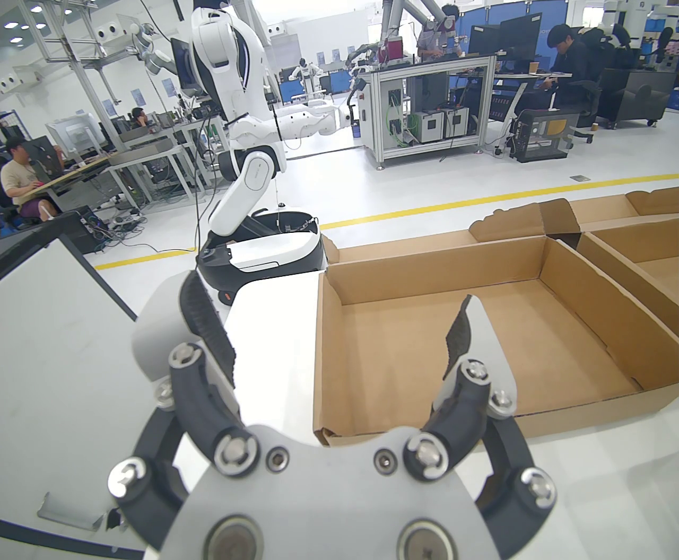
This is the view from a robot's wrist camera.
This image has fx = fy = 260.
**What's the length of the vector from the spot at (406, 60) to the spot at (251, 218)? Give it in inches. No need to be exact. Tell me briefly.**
The spot at (406, 60) and the spot at (251, 218) are 93 in apart.

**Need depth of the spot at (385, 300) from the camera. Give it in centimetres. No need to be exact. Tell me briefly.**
The distance from the camera to the spot at (385, 300) is 38 cm.

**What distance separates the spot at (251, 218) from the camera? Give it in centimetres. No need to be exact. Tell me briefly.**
In this image, the depth of the spot at (251, 218) is roughly 160 cm.

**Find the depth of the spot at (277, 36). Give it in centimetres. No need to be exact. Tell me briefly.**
From where the picture was taken, the spot at (277, 36) is about 429 cm away.

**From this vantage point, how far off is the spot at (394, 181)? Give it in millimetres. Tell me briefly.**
The range from the camera to the spot at (394, 181) is 2572 mm.

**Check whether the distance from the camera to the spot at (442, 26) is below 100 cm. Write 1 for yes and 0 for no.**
0

